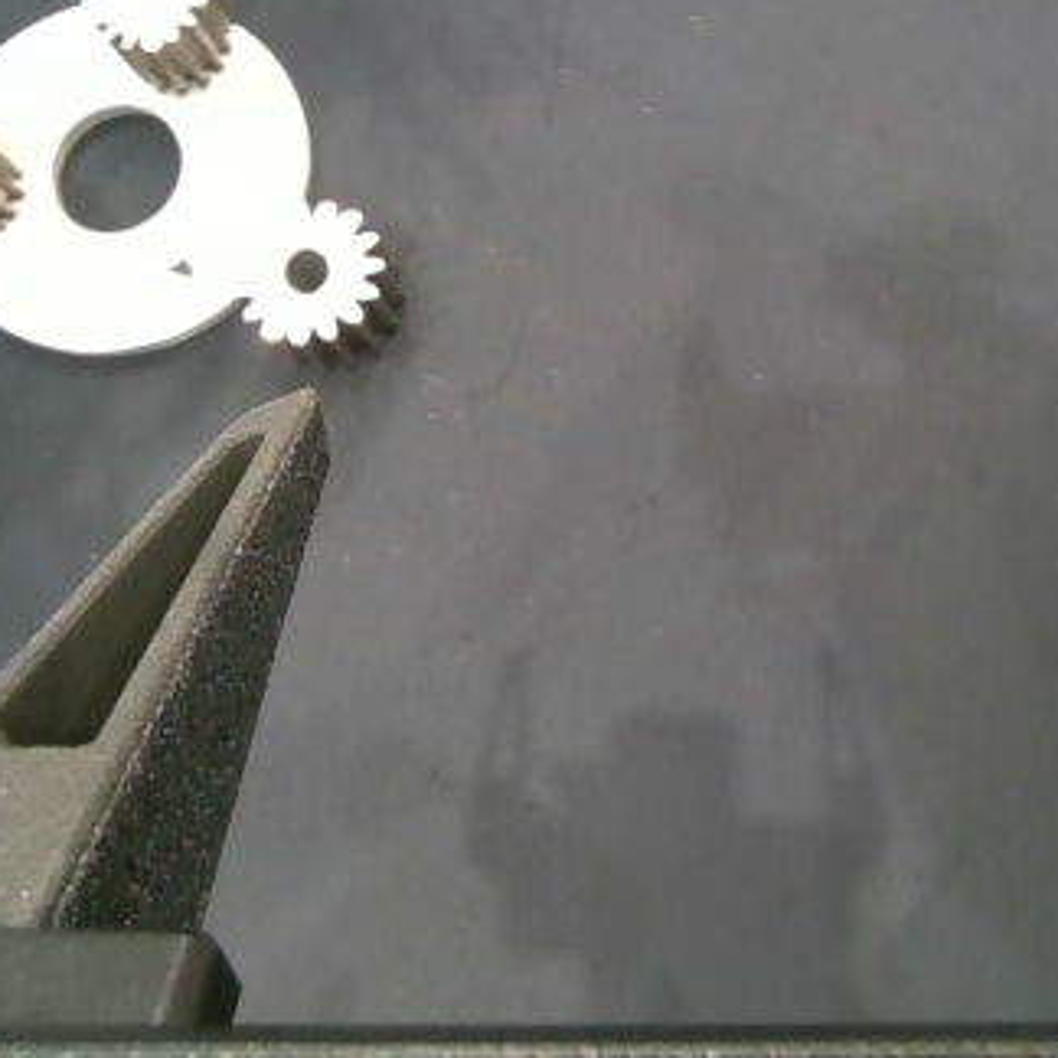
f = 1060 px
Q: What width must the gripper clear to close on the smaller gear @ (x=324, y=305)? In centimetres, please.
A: approx. 4.4cm
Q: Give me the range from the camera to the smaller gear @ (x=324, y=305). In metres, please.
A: approx. 0.355m
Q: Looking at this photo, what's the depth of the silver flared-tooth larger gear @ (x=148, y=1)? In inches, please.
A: approx. 14.5in
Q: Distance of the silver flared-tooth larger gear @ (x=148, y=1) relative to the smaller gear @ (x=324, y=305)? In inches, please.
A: approx. 5.1in
